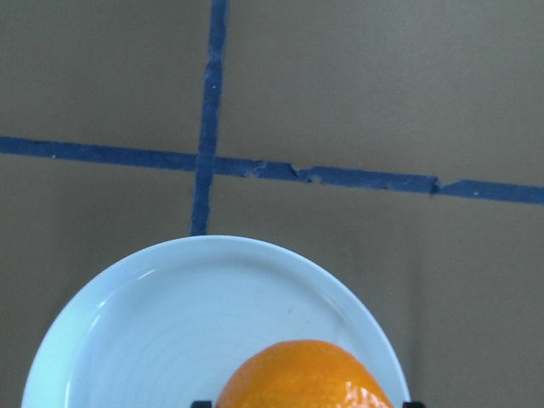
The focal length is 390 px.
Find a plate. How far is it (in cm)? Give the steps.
Location: (157, 331)
Opposite edges: (53, 322), (374, 321)
Size in the image = √((374 - 53)² + (322 - 321)²) = 321 px
True size ≈ 15.9 cm
Depth = focal length · true size / size in the image = 390 · 15.9 / 321 = 19.3 cm
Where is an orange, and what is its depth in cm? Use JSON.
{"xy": [297, 373], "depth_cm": 15.6}
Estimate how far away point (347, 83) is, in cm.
21.8
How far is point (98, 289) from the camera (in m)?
0.20
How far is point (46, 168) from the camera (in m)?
0.22
